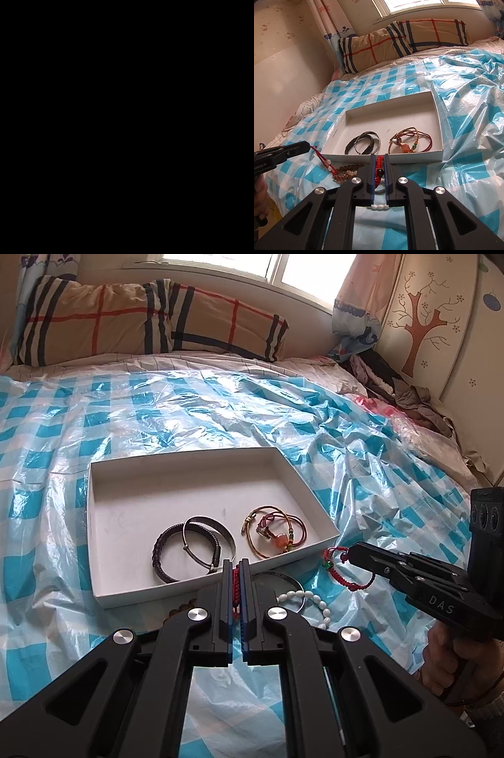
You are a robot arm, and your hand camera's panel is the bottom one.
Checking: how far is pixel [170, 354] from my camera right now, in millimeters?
739

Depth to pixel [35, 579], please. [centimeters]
15.6

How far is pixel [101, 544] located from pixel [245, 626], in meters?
0.225

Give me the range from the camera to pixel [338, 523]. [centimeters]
35.3

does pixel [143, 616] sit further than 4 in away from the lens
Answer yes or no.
Yes

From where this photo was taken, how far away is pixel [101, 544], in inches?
8.9

